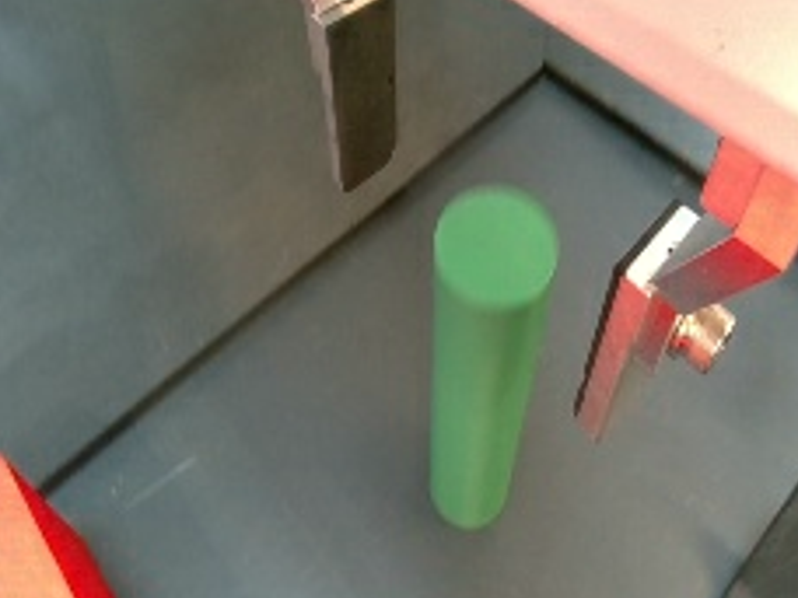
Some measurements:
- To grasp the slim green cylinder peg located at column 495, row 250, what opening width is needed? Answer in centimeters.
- 2.9 cm
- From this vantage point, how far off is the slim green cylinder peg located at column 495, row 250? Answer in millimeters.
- 142 mm
